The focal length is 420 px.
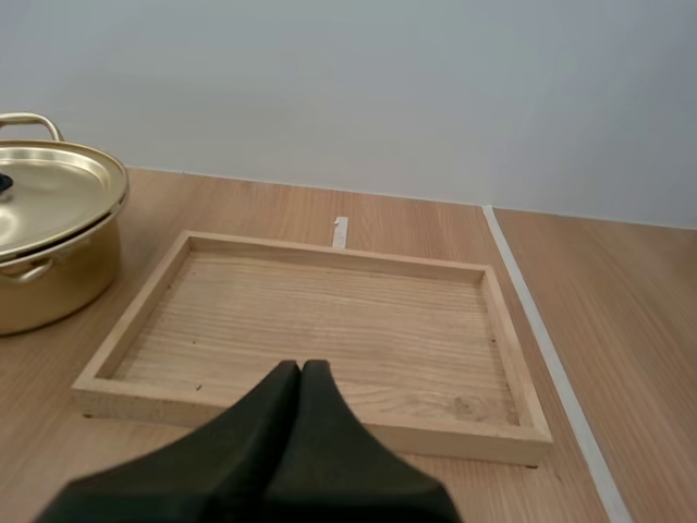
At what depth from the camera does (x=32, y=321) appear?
27.3cm

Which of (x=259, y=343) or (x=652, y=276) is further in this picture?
(x=652, y=276)

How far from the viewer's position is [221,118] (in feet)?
1.451

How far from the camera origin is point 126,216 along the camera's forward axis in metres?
0.402

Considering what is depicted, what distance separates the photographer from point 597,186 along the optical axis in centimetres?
46.8

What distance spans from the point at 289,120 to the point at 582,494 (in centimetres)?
39.8

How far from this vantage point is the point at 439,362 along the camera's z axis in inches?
11.17

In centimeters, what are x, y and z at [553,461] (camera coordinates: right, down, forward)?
(11.8, 11.4, 24.3)

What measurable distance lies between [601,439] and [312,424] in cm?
25.3

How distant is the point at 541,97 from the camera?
414 millimetres

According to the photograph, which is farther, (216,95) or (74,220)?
(216,95)

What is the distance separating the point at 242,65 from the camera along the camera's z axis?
410 mm

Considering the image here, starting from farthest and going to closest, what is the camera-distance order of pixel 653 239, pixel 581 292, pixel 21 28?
pixel 653 239, pixel 21 28, pixel 581 292

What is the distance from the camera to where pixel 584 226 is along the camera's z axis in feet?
1.555

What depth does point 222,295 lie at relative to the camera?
0.314 metres

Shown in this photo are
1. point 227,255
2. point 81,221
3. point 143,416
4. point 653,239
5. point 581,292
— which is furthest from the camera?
point 653,239

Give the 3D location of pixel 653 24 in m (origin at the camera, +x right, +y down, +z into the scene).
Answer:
(0.269, -0.214, 0.372)

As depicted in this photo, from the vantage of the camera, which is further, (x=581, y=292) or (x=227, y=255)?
(x=581, y=292)

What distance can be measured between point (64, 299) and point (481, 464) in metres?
0.283

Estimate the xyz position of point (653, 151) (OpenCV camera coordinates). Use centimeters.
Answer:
(32.0, -12.0, 44.1)

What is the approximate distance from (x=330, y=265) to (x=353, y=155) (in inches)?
6.41

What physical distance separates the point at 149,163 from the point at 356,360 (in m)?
0.355

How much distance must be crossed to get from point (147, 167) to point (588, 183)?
498mm
